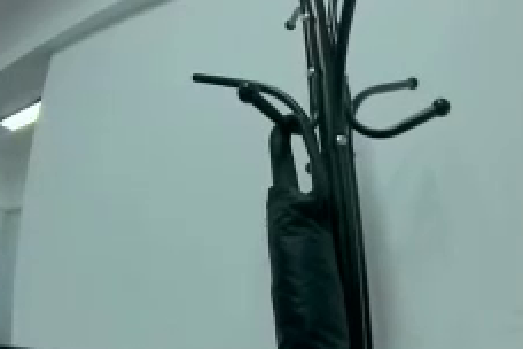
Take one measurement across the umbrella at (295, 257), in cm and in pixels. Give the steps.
Actual span ≈ 6.2 cm
Endpoints: (269, 260), (336, 253)
Apparent span = sqrt((336 - 269)^2 + (260 - 253)^2) = 67 px
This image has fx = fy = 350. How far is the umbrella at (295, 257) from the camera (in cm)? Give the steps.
Depth = focal length * actual span / apparent span = 350 * 6.2 / 67 = 32.4 cm
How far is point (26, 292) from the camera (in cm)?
103.4
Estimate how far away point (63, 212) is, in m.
1.05
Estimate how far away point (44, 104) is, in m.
1.30
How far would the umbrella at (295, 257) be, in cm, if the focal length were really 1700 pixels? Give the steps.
Depth = focal length * actual span / apparent span = 1700 * 6.2 / 67 = 157.3 cm
